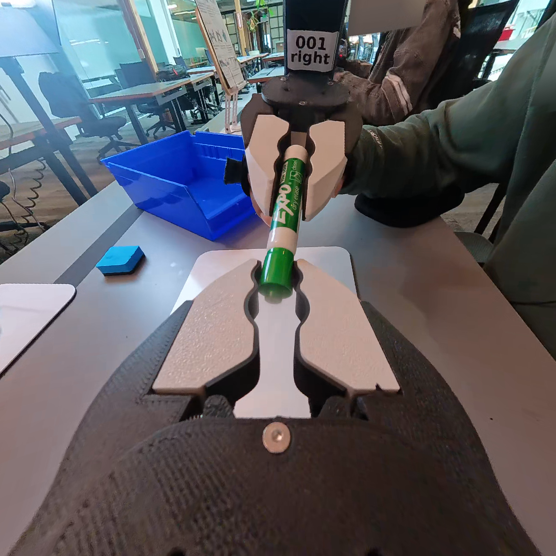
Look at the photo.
Question: How far does the marker @ <285, 207> lie from the point of view of this shot?
Answer: It's 0.141 m away.

Question: Depth to the small whiteboard @ <325, 261>, please.
Answer: Its depth is about 0.332 m.

Question: Can you tell if the spot at <32, 284> is more than 0.2 m away from the camera? True or false?
Answer: true

